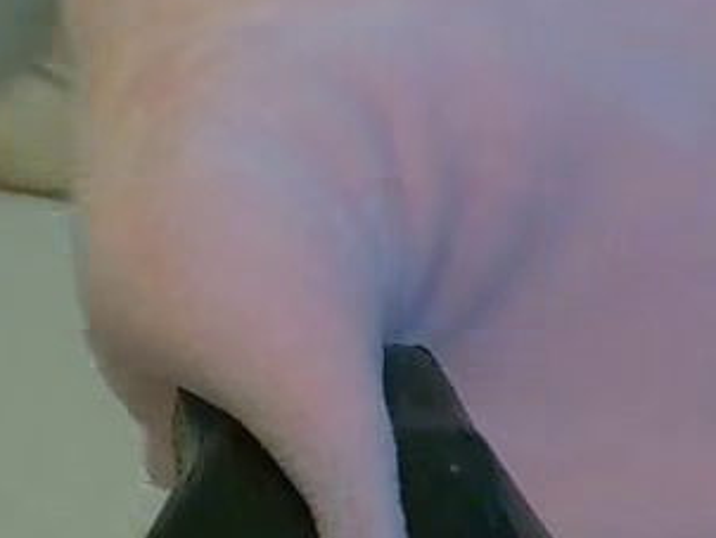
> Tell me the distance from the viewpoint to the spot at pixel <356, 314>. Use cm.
That's 7.8cm.
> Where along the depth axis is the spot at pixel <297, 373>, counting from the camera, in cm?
6.9cm, roughly.
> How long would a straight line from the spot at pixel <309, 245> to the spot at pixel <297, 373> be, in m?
It comes to 0.014m.
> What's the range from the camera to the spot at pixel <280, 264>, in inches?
Roughly 3.0in from the viewpoint.
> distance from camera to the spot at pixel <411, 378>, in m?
It's 0.079m away.
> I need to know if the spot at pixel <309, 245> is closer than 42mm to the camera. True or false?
False.
